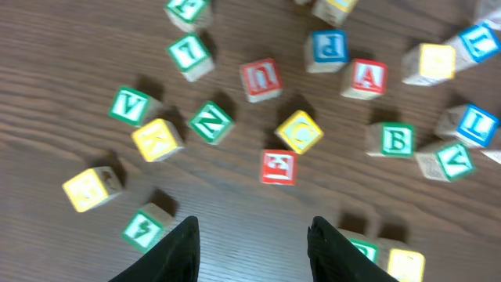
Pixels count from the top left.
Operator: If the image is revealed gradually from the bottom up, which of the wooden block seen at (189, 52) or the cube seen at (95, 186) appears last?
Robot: the wooden block
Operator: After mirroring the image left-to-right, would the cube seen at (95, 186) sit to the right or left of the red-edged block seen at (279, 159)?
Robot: right
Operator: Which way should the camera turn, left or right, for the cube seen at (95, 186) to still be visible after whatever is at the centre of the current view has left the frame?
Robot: left
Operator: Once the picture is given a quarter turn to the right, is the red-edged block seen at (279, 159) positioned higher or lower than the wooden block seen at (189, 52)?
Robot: lower
